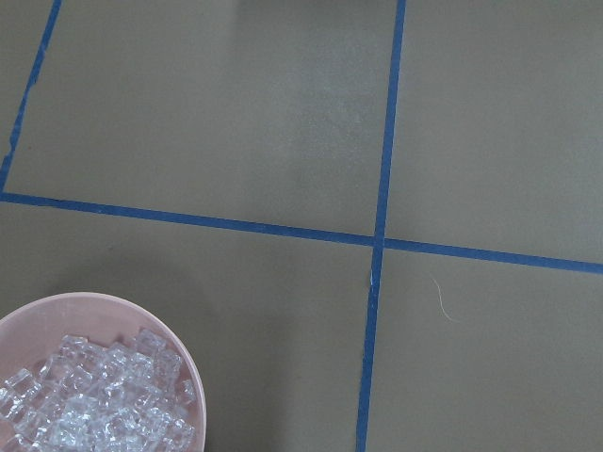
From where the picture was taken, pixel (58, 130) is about 477 millimeters away.
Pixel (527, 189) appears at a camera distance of 456 millimeters.
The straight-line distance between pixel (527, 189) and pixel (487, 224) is 59 millimeters.
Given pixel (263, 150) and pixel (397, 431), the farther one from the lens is pixel (263, 150).
